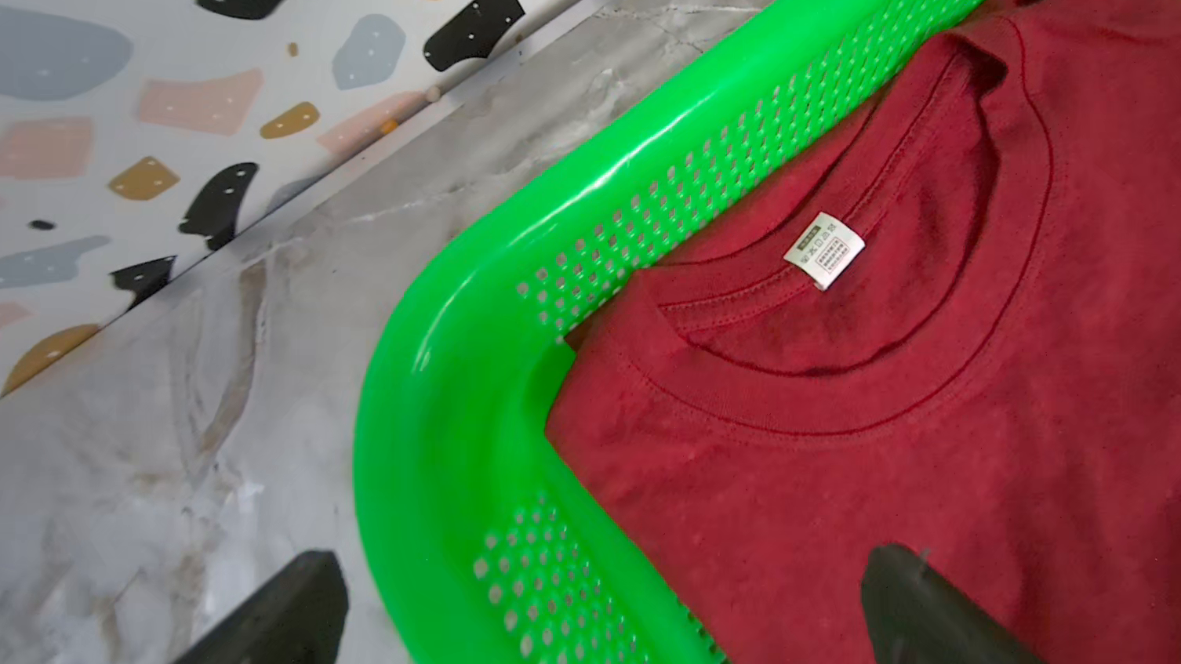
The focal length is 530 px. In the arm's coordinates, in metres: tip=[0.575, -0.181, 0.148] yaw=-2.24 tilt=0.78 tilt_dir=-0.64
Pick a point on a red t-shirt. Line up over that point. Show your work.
Red t-shirt: pixel (1064, 397)
Where the gripper would land: (616, 513)
Offset right in the image ~ 0.157 m
Offset up in the image ~ 0.036 m
Image right, in the arm's axes = (cos(yaw), sin(yaw)) = (cos(-2.24), sin(-2.24)) = (-0.620, -0.784)
Image up, in the arm's axes = (-sin(yaw), cos(yaw)) = (0.784, -0.620)
Move = offset right * image right + offset up * image up = 0.157 * (-0.620, -0.784) + 0.036 * (0.784, -0.620) = (-0.069, -0.145) m
Goal = tip + move = (0.575, -0.181) + (-0.069, -0.145) = (0.506, -0.326) m
Distance to move = sqrt((-0.069)**2 + (-0.145)**2) = 0.161 m
Already lined up (within 0.02 m)? 0.161 >= 0.02, so no
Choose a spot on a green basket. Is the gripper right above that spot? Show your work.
Green basket: pixel (546, 628)
Where the gripper would land: (616, 513)
Offset right in the image ~ -0.019 m
Offset up in the image ~ -0.026 m
Image right, in the arm's axes = (cos(yaw), sin(yaw)) = (cos(-2.24), sin(-2.24)) = (-0.620, -0.784)
Image up, in the arm's axes = (-sin(yaw), cos(yaw)) = (0.784, -0.620)
Move = offset right * image right + offset up * image up = -0.019 * (-0.620, -0.784) + (-0.026) * (0.784, -0.620) = (-0.009, 0.031) m
Goal = tip + move = (0.575, -0.181) + (-0.009, 0.031) = (0.566, -0.150) m
Distance to move = sqrt((-0.009)**2 + 0.031**2) = 0.032 m
Lined up (within 0.02 m)? 0.032 >= 0.02, so no
